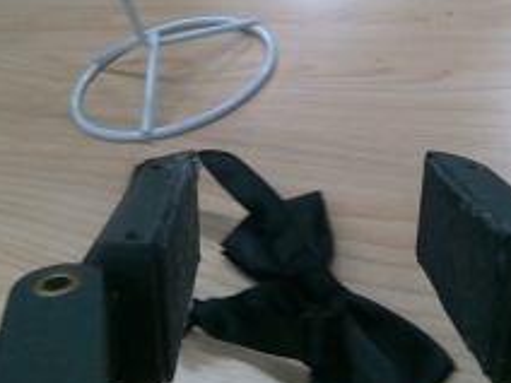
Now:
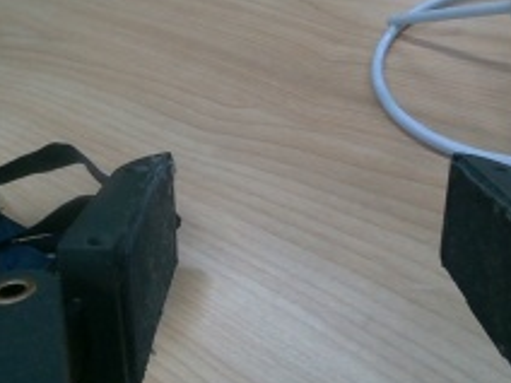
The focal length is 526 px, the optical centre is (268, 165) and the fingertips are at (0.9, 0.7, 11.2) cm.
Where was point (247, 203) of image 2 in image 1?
out of view
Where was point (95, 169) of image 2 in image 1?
out of view
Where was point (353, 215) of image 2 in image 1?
[36, 187]
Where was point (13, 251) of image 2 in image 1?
out of view
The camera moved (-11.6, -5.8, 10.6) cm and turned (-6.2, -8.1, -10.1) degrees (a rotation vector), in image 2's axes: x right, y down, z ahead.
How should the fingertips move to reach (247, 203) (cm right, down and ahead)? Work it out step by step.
In image 1: out of view, so can't triangulate
Estimated depth ≈ 20.8 cm
Right of the camera = (x - centre x) × depth / focal length = (247 - 268) × 20.8 / 526 = -0.8 cm
Down from the camera = (y - centre y) × depth / focal length = (203 - 165) × 20.8 / 526 = 1.5 cm
From the fingertips = (right, down, depth) - fingertips = (-0.8, 1.5, 20.8) - (0.9, 0.7, 11.2) = (-1.7, 0.8, 9.6) cm
Between the fingers? no
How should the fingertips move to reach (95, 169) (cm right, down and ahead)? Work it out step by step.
In image 1: out of view, so can't triangulate
Estimated depth ≈ 19.8 cm
Right of the camera = (x - centre x) × depth / focal length = (95 - 268) × 19.8 / 526 = -6.5 cm
Down from the camera = (y - centre y) × depth / focal length = (169 - 165) × 19.8 / 526 = 0.2 cm
From the fingertips = (right, down, depth) - fingertips = (-6.5, 0.2, 19.8) - (0.9, 0.7, 11.2) = (-7.4, -0.5, 8.6) cm
Between the fingers? no
